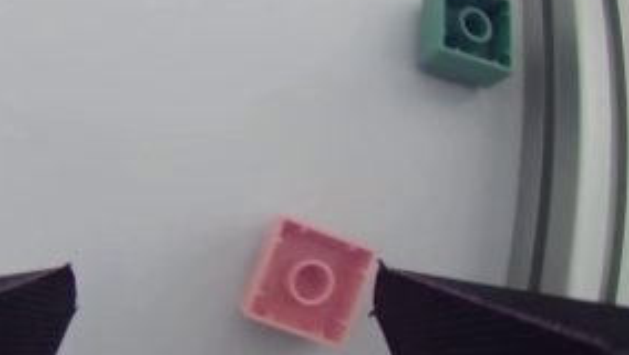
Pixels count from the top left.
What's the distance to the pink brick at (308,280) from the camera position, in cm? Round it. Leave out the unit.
15
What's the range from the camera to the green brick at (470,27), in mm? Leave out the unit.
179
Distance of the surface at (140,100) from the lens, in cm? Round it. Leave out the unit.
16
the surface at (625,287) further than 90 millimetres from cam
Yes.
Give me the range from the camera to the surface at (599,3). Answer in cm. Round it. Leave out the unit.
17
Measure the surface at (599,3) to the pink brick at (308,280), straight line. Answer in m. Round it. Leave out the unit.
0.15
